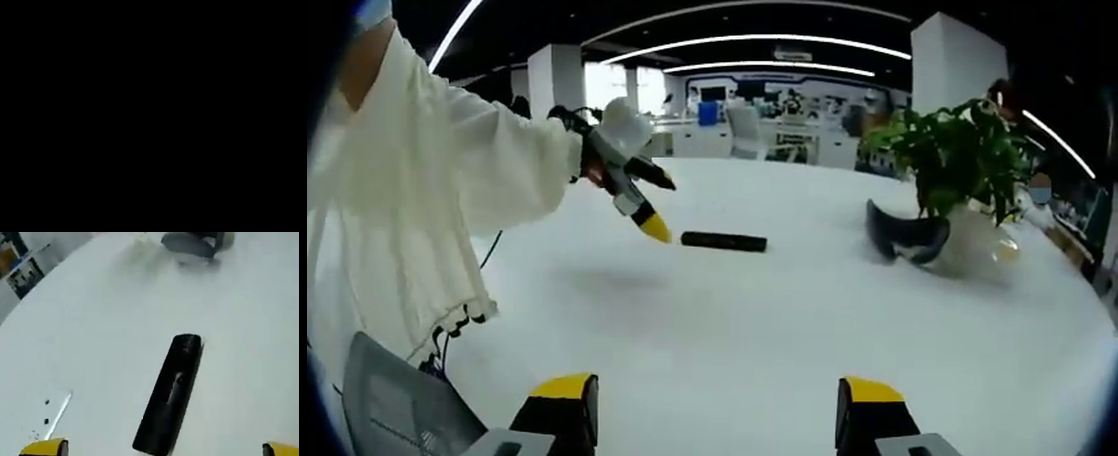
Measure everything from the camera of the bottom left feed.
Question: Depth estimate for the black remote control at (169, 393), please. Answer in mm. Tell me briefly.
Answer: The estimated depth of the black remote control at (169, 393) from the camera is 211 mm.

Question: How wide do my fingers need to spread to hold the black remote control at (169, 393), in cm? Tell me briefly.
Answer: To fit around the black remote control at (169, 393), the fingers should spread 4.1 cm.

